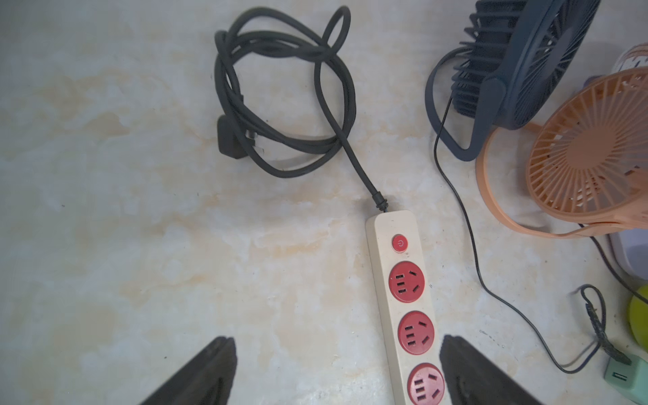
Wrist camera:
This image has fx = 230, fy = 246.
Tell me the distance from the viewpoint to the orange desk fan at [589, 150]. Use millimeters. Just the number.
208
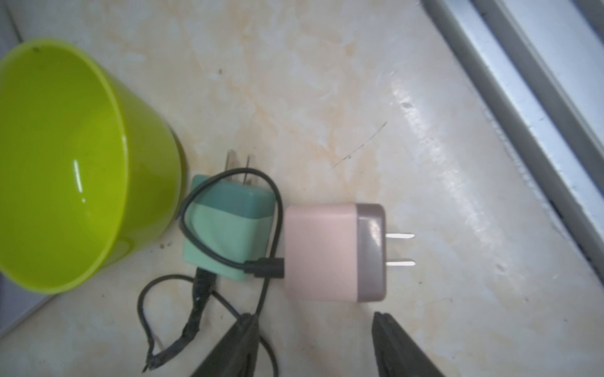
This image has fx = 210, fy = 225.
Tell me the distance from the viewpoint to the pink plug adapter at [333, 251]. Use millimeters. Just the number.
92
